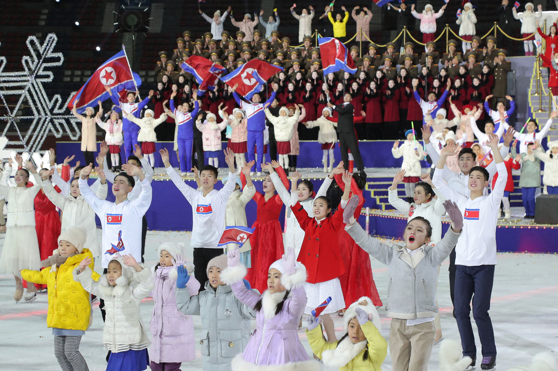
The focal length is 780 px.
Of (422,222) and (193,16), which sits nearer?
(422,222)

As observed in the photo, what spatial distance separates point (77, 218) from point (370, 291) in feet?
12.1

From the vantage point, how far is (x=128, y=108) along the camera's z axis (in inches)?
749

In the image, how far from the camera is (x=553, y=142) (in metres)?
15.3

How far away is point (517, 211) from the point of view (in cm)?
1710

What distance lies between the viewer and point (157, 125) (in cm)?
2116

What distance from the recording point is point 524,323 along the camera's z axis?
8.78 metres

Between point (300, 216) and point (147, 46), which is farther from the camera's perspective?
point (147, 46)

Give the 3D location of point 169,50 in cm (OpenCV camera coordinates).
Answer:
(-436, -539, 3124)

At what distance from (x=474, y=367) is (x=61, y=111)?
14.6m

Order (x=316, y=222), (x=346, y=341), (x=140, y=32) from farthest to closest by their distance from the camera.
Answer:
1. (x=140, y=32)
2. (x=316, y=222)
3. (x=346, y=341)

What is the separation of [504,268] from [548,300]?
2670 millimetres

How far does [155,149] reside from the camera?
2083cm

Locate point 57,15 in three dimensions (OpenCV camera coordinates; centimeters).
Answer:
(-925, -708, 3274)

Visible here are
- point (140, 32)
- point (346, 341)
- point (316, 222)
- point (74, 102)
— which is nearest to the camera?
point (346, 341)

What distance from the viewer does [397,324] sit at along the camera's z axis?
523 centimetres

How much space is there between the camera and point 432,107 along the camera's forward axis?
61.8 feet

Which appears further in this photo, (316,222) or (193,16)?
(193,16)

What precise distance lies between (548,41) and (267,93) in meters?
7.55

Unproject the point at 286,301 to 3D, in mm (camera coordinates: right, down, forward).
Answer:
(47, 746, 5028)

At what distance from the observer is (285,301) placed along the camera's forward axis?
503 centimetres

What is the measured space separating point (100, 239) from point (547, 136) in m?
11.1

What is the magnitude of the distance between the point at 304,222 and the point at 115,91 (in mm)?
12599
